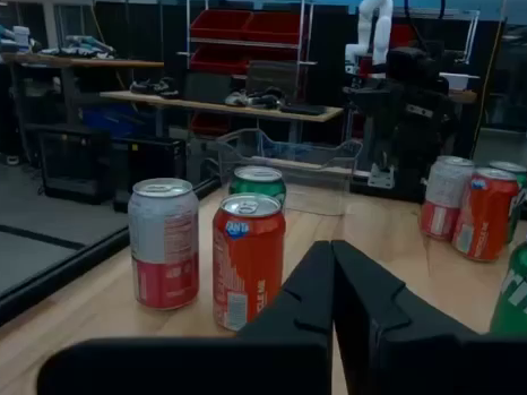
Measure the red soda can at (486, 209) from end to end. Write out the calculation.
True span ~ 12.9 cm
Opposite edges: (474, 259), (497, 168)
Span in pixels = sqrt((497 - 474)**2 + (259 - 168)**2) = 94 px
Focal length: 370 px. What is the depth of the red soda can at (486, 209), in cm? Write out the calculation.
Depth = focal length * true span / span in pixels = 370 * 12.9 / 94 = 50.8 cm
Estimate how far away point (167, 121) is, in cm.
354.7
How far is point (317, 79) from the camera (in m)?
3.444
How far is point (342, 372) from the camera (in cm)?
30.9
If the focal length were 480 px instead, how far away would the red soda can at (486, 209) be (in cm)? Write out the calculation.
Depth = focal length * true span / span in pixels = 480 * 12.9 / 94 = 65.9 cm
